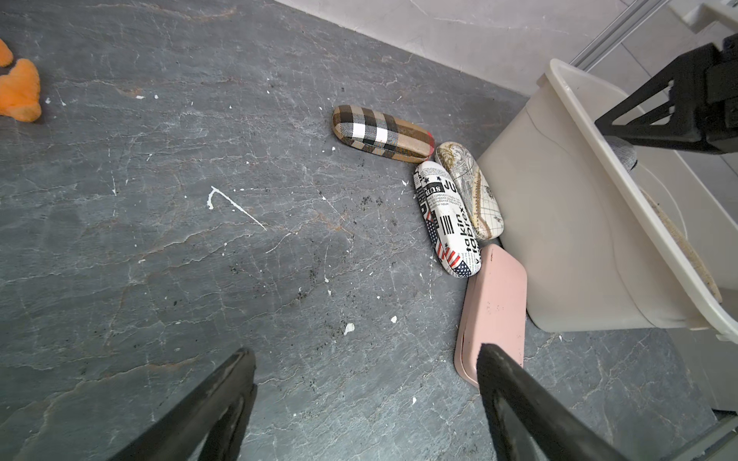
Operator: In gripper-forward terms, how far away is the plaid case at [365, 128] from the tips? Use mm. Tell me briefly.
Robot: Still 292 millimetres.
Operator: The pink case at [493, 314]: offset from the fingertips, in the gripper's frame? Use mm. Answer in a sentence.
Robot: Move the gripper 145 millimetres to the right, 137 millimetres down and 157 millimetres forward.
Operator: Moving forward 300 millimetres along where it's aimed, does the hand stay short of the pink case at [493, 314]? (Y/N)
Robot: N
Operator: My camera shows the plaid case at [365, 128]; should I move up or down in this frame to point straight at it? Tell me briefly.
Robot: I'd say up.
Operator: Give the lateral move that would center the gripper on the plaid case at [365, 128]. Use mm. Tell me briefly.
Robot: Roughly 3 millimetres to the left.
